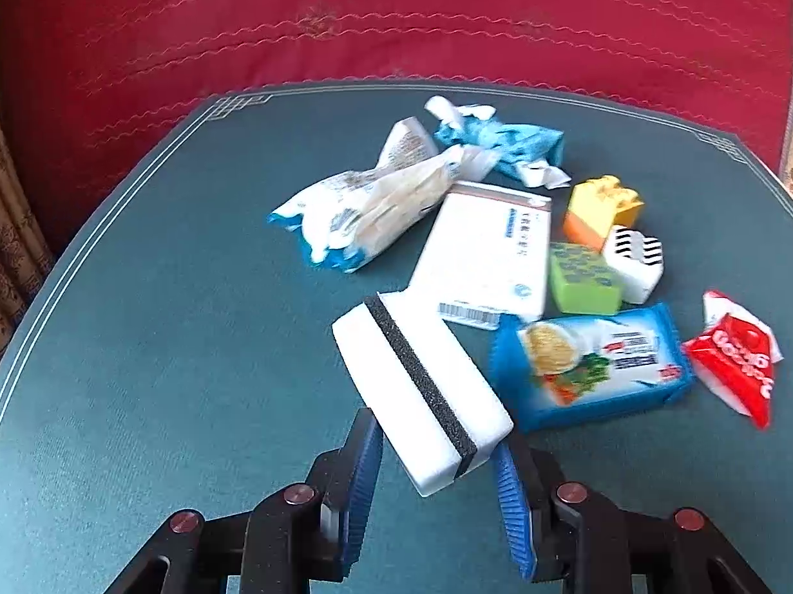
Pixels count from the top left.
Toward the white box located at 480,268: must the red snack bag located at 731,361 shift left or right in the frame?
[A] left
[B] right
[A]
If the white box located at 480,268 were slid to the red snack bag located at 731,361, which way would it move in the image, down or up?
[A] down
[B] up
[A]
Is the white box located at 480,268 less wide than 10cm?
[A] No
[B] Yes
[B]
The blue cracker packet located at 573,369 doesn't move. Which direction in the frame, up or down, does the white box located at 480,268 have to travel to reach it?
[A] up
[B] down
[B]
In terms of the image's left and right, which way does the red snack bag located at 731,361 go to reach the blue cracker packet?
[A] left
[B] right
[A]
